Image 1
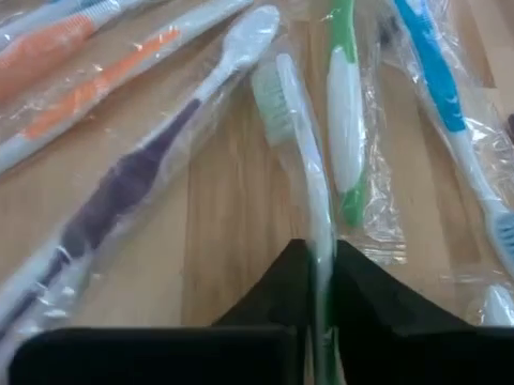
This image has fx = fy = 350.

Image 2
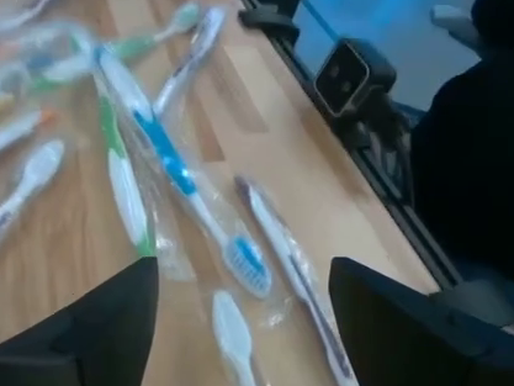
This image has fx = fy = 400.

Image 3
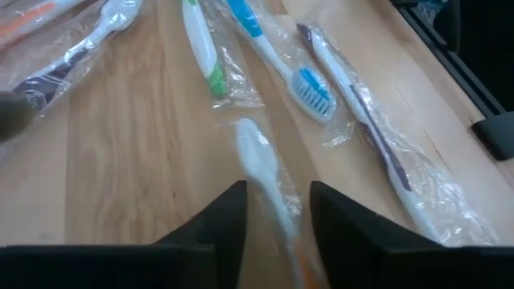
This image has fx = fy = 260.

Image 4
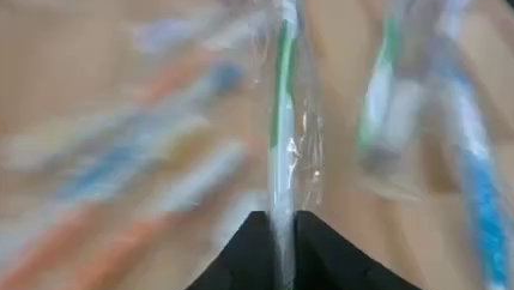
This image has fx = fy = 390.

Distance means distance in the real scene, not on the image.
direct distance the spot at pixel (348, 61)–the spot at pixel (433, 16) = 82 millimetres
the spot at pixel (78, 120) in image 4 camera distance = 205 millimetres
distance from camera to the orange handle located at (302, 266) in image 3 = 99 millimetres
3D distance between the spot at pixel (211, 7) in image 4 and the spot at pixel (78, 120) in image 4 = 123 millimetres
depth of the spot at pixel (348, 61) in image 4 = 239 millimetres
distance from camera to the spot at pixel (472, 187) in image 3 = 134 millimetres
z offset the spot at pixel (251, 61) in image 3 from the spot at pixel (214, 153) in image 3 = 32 millimetres
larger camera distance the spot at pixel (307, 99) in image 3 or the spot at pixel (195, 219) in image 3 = the spot at pixel (307, 99) in image 3
